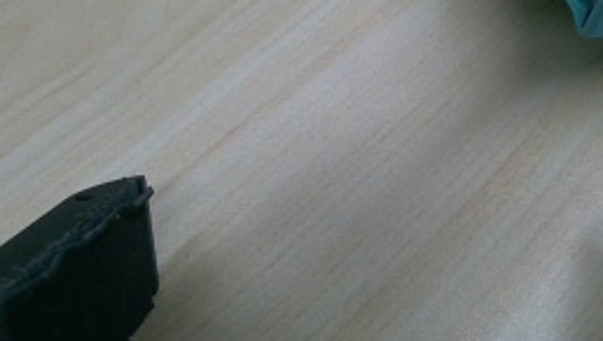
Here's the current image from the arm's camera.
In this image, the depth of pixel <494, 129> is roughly 0.109 m.
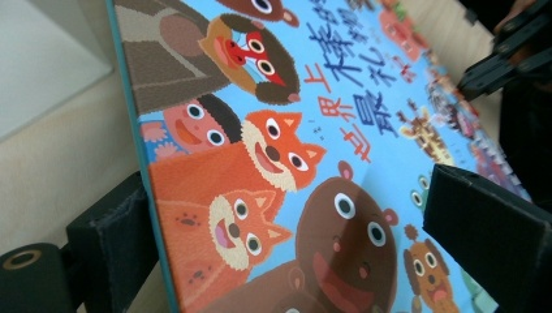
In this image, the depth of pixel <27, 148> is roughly 0.118 m.
